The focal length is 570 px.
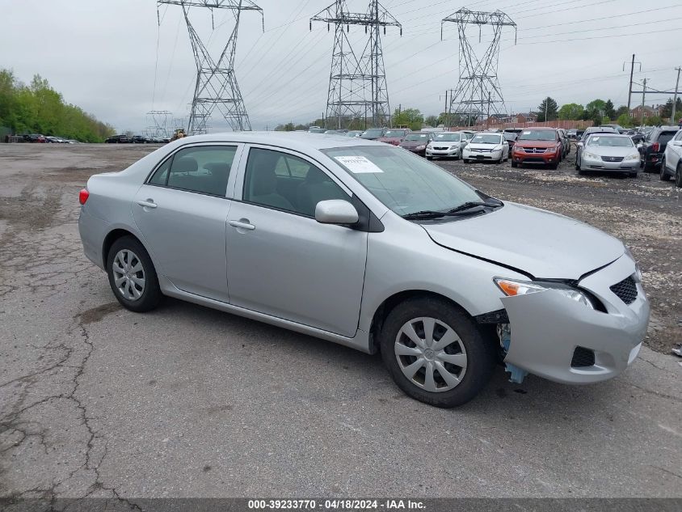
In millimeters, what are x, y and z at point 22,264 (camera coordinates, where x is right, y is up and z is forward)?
(-3862, -108, 6880)

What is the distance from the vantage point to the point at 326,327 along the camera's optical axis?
3959 millimetres

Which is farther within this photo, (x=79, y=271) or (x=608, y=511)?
(x=79, y=271)

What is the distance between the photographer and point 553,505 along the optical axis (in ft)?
8.83

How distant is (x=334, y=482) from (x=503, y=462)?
0.92m

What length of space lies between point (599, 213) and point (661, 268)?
4.67 metres

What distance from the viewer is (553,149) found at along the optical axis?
71.3 ft

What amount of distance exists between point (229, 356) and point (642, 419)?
282 centimetres

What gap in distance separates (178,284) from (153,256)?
0.35m

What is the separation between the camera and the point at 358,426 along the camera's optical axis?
11.0 feet

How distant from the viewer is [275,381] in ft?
12.8

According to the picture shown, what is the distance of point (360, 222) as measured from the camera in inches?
147

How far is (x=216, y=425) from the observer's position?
132 inches

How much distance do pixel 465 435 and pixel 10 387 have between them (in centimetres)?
297

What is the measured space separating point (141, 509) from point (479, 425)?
1910 mm

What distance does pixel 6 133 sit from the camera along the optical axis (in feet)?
253

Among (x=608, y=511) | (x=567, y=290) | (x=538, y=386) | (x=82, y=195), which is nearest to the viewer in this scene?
(x=608, y=511)

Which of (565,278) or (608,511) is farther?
(565,278)

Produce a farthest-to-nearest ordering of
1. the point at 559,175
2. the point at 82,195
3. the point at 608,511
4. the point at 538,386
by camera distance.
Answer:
1. the point at 559,175
2. the point at 82,195
3. the point at 538,386
4. the point at 608,511

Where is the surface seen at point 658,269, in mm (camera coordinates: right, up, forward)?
(3814, -165, 6835)

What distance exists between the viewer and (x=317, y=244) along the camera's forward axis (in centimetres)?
387

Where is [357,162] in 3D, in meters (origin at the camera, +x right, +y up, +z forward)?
(0.12, 0.69, 4.19)

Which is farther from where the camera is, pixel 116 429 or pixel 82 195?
pixel 82 195
